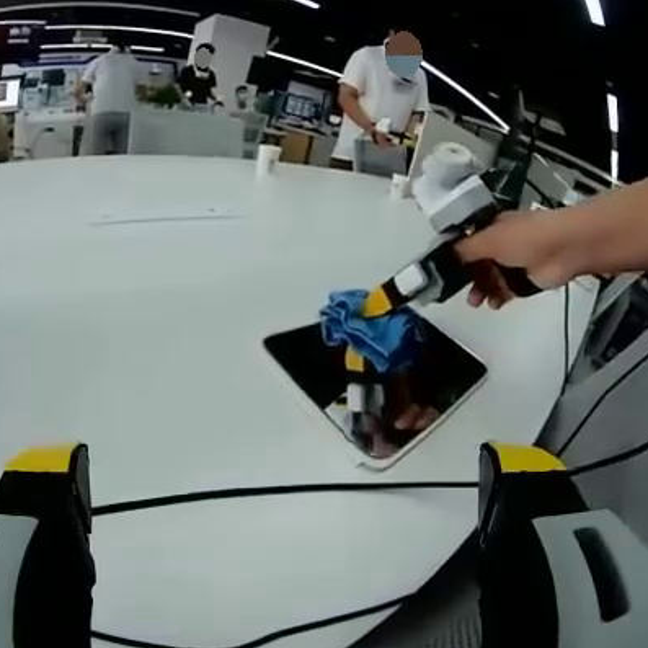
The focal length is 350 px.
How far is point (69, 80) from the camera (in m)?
3.404
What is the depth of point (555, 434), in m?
0.292
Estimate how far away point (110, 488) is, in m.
0.176
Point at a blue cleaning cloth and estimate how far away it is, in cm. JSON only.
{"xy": [387, 337], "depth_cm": 32.4}
